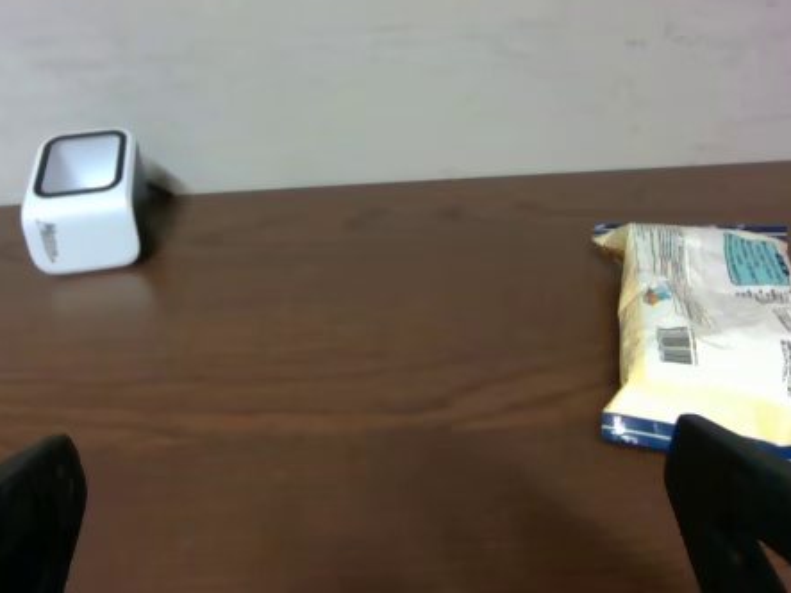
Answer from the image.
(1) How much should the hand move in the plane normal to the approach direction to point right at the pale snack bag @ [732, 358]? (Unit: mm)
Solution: right 192mm and down 95mm
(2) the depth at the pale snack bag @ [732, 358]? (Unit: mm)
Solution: 298mm
